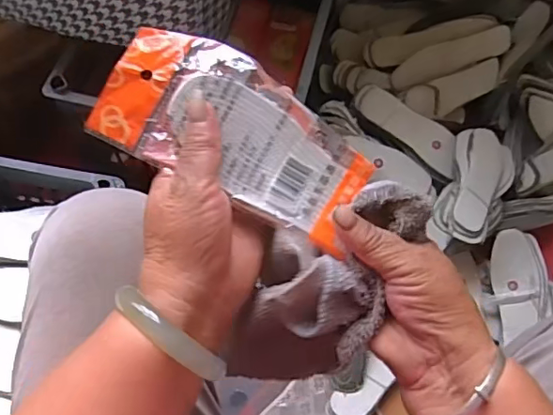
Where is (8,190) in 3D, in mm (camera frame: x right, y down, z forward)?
(-359, -23, 714)

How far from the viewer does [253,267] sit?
0.319 meters

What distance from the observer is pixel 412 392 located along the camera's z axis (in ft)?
0.994

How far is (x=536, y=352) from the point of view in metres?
0.434

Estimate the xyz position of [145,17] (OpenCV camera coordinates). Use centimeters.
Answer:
(-16.2, -23.4, 65.6)

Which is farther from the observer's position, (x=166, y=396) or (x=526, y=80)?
(x=526, y=80)

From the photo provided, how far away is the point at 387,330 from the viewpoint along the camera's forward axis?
1.026 ft

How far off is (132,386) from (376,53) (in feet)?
2.852

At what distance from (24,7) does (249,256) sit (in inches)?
22.76

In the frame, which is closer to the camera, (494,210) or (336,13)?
(494,210)

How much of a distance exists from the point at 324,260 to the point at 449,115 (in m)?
0.798

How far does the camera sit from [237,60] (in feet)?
1.039

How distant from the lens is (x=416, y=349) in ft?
0.988

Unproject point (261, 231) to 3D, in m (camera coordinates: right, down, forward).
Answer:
(-0.010, 0.015, 0.337)

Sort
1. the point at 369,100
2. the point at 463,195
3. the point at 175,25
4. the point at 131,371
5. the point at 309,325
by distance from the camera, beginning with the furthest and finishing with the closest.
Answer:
the point at 369,100 → the point at 463,195 → the point at 175,25 → the point at 309,325 → the point at 131,371

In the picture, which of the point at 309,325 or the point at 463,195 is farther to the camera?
the point at 463,195

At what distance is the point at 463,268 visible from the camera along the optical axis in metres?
0.881

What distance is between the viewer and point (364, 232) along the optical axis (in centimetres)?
30.5

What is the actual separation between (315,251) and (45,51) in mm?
708

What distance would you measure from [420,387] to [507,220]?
672mm

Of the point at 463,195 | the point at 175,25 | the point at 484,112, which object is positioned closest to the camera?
the point at 175,25

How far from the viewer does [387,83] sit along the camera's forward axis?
0.982 meters

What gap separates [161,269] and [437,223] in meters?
0.617
